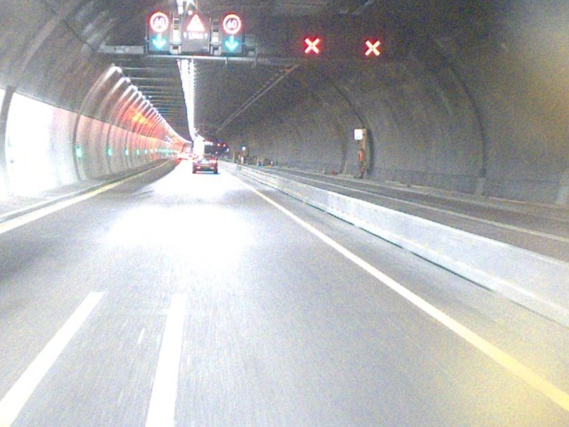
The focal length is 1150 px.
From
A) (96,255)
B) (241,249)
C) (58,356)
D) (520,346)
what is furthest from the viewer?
(241,249)

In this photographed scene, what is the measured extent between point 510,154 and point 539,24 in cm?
941

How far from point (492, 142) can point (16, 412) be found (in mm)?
38059

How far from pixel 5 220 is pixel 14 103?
10703mm

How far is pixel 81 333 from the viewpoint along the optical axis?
9749 mm

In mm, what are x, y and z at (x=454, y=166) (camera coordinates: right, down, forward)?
(7303, -1928, 49770)

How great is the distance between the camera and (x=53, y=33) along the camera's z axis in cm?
3456

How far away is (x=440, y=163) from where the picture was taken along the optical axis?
52.7 metres

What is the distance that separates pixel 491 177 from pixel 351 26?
788cm

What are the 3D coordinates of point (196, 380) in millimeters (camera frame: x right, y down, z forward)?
(-602, 1083, 7903)

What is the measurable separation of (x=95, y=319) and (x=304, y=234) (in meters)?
11.9

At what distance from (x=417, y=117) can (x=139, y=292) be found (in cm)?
4512

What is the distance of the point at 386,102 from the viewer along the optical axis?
61.5m

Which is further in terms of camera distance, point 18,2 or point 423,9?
point 423,9

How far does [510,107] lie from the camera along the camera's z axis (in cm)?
3985

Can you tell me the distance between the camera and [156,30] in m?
44.9

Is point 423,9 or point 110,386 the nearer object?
point 110,386

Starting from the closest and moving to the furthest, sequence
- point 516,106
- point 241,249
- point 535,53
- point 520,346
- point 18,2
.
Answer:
point 520,346, point 241,249, point 18,2, point 535,53, point 516,106

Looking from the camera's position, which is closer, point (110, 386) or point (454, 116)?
point (110, 386)

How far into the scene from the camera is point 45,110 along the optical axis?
41676mm

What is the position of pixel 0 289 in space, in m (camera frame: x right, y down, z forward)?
(-3.18, 0.81, 12.79)

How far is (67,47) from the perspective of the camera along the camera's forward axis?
126ft

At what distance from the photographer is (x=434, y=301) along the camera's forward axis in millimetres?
12359
